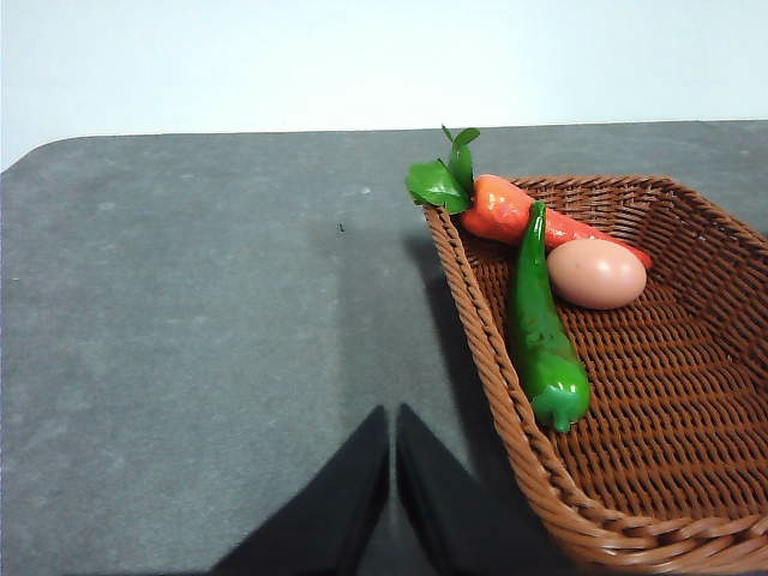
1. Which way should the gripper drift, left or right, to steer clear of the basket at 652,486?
left
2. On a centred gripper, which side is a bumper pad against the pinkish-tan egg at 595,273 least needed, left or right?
left
